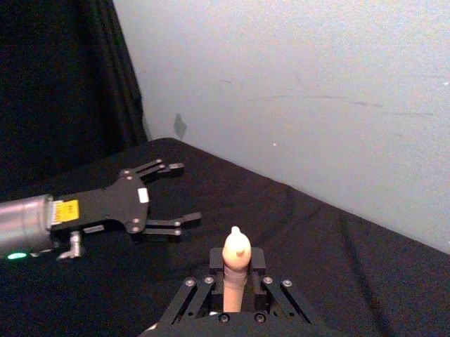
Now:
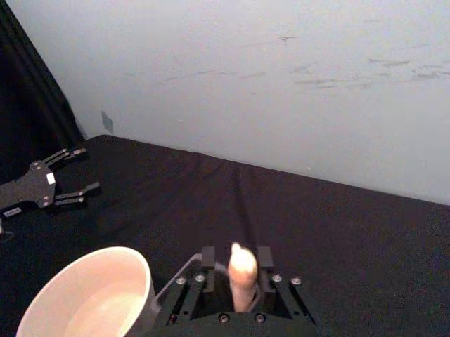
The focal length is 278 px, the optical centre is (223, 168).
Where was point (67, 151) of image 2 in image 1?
[161, 162]
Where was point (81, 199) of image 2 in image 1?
[177, 232]
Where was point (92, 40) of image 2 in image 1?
[192, 38]
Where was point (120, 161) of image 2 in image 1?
[192, 174]
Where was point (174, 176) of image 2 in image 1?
[259, 208]
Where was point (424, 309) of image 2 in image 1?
out of view
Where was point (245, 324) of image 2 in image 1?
on the gripper
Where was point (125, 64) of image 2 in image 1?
[225, 70]
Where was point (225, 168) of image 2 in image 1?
[326, 213]
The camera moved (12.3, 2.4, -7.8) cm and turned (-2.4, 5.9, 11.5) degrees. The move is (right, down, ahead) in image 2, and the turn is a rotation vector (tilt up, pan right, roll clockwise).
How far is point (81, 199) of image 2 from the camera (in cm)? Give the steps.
In image 1: (177, 232)
Lens distortion: small
With the camera's turn undone = (177, 232) rotated by (2.4, -5.9, -11.5) degrees = (161, 232)
Disparity in x = 161 − 81 = 80 px
Pixels from centre = 161 − 223 = -62 px
Depth = (focal length × move right − pixels from centre × move ahead) / disparity = (278 × 12.3 − (-62) × (-7.8)) / 80 = (3419.4 − 483.6) / 80 = 2935.8 / 80 = 36.7 cm
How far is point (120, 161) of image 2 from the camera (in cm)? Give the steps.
In image 1: (192, 174)
Lens distortion: small
With the camera's turn undone = (192, 174) rotated by (2.4, -5.9, -11.5) degrees = (163, 171)
Disparity in x = 163 − 120 = 43 px
Pixels from centre = 163 − 223 = -60 px
Depth = (focal length × move right − pixels from centre × move ahead) / disparity = (278 × 12.3 − (-60) × (-7.8)) / 43 = (3419.4 − 468) / 43 = 2951.4 / 43 = 68.6 cm
